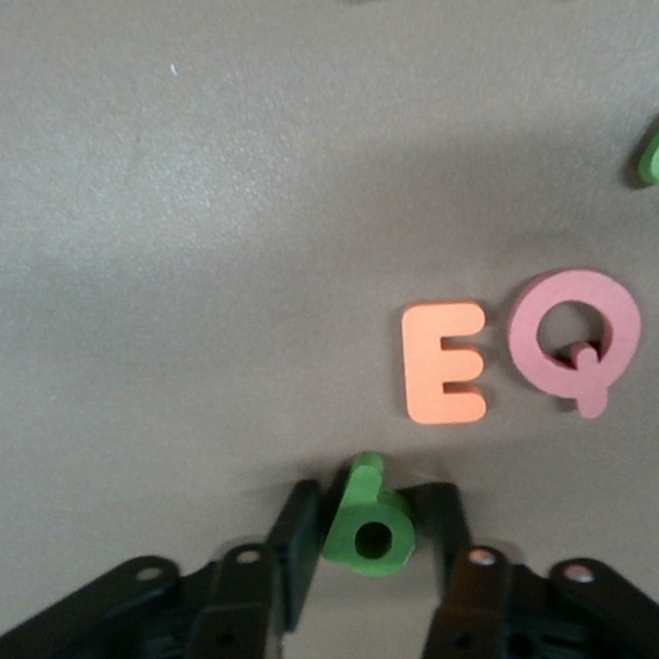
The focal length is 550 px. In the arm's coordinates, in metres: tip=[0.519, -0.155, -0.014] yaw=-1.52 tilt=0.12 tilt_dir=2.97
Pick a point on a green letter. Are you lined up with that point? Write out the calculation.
Green letter: pixel (371, 525)
Going straight down, the gripper lands at: (375, 533)
Offset right in the picture ≈ -0.001 m
Offset up in the picture ≈ 0.008 m
Picture right, in the arm's axes = (cos(yaw), sin(yaw)) = (cos(-1.52), sin(-1.52)) = (0.051, -0.999)
Picture up, in the arm's axes = (-sin(yaw), cos(yaw)) = (0.999, 0.051)
Move = offset right × picture right + offset up × picture up = -0.001 × (0.051, -0.999) + 0.008 × (0.999, 0.051) = (0.008, 0.001) m
New position = tip + move = (0.519, -0.155) + (0.008, 0.001) = (0.527, -0.154) m
Length of the move = √(0.008² + 0.001²) = 0.008 m
Lined up (within 0.02 m)? 0.008 < 0.02, so yes
